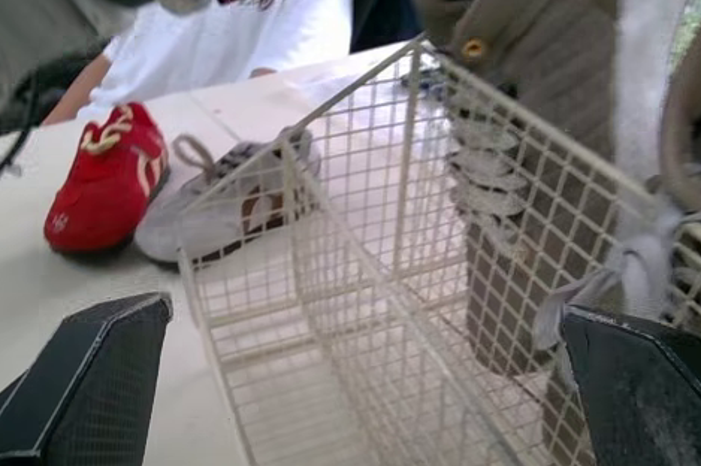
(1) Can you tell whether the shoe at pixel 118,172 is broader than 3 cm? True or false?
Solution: True
